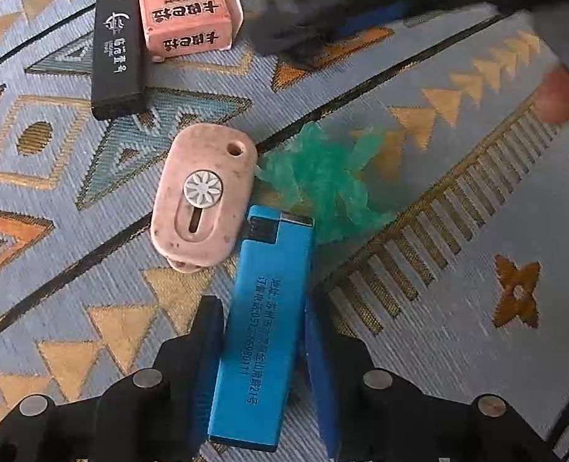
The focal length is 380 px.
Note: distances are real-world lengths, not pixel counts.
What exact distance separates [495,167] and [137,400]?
0.612 ft

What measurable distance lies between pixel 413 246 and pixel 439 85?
0.094 metres

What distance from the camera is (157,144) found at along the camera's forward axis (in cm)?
14.6

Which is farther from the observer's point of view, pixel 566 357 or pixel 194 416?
pixel 566 357

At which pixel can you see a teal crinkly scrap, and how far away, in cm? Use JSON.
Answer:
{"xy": [327, 180], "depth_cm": 14.0}

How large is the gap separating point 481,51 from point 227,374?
229 millimetres

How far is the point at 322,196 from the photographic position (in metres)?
0.139

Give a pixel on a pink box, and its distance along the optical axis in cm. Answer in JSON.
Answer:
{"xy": [187, 10], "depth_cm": 14.6}

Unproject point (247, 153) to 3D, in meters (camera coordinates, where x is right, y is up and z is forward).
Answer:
(-0.014, 0.029, 0.141)

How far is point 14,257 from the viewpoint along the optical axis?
123 mm

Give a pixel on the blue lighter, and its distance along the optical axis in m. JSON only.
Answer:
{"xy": [265, 322], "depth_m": 0.115}

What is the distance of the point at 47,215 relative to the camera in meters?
0.131

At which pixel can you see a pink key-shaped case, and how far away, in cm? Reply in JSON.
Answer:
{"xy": [200, 199], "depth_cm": 13.2}

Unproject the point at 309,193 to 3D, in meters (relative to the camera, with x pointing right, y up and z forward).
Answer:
(0.009, 0.014, 0.140)

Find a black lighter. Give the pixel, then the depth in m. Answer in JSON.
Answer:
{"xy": [119, 56], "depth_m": 0.142}

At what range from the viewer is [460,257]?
15.5 centimetres

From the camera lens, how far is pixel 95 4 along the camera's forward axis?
0.163m

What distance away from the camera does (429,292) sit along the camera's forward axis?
14.9cm

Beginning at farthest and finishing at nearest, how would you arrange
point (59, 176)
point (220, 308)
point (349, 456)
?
point (59, 176) → point (220, 308) → point (349, 456)

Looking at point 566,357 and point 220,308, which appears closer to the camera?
point 220,308

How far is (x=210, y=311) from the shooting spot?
108 mm
